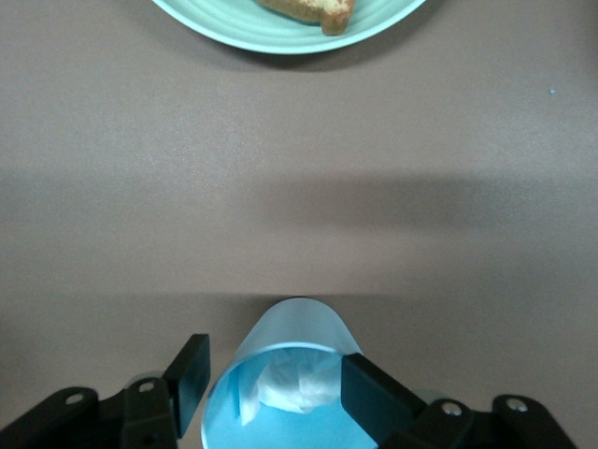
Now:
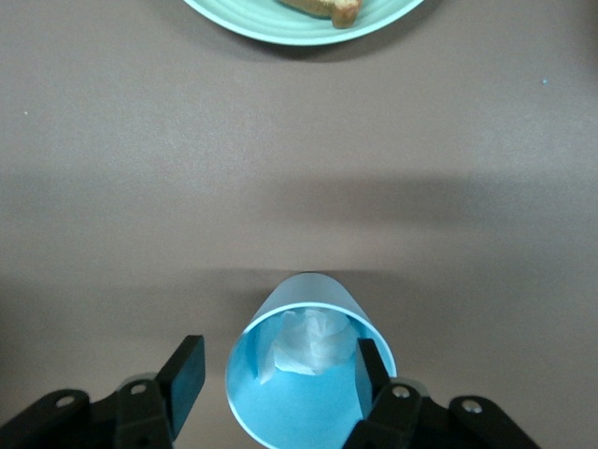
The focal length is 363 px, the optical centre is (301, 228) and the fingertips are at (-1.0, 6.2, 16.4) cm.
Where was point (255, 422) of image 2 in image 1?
out of view
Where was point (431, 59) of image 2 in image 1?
[429, 68]
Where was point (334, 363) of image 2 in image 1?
[324, 400]
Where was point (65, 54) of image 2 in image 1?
[34, 64]
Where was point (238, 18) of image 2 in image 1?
[220, 25]
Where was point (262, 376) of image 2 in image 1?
[244, 416]
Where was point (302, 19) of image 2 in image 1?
[289, 25]
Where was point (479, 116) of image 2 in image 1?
[482, 129]
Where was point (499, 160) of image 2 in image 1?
[504, 176]
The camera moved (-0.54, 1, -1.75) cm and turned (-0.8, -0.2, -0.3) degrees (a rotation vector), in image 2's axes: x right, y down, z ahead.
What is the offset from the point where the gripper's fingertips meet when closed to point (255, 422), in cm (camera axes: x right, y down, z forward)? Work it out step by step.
Match in image 1: out of view, so can't triangulate
Estimated depth ≈ 16.2 cm
Right of the camera = (x − centre x) × depth ÷ focal length = (255 − 301) × 16.2 ÷ 363 = -2.1 cm
Down from the camera = (y − centre y) × depth ÷ focal length = (422 − 228) × 16.2 ÷ 363 = 8.7 cm
Offset = (right, down, depth) − fingertips = (-2.1, 8.7, 16.2) − (-1.0, 6.2, 16.4) = (-1.1, 2.5, -0.2) cm
Between the fingers? no
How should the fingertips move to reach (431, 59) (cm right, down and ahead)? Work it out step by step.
Match in image 1: (429, 68)
Lens distortion: small
Without the rotation = (429, 68) rotated by (0.8, 0.2, 0.3) degrees = (432, 62)
Shift in y = 62 − 59 = 3 px, too small to triangulate
Estimated depth ≈ 21.6 cm
Right of the camera ≈ 7.8 cm
Down from the camera ≈ -10.2 cm
Offset = (right, down, depth) − fingertips = (7.8, -10.2, 21.6) − (-1.0, 6.2, 16.4) = (8.8, -16.4, 5.2) cm
Between the fingers? no
